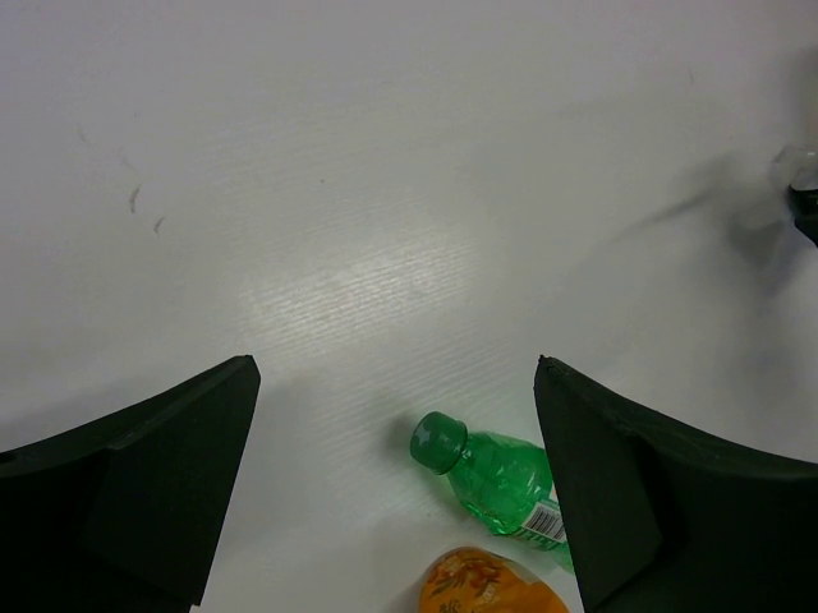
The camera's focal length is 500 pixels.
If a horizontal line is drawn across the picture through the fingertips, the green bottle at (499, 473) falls below it.
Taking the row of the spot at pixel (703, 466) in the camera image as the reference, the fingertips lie above it.
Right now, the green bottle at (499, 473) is 0.15 metres from the gripper tips.
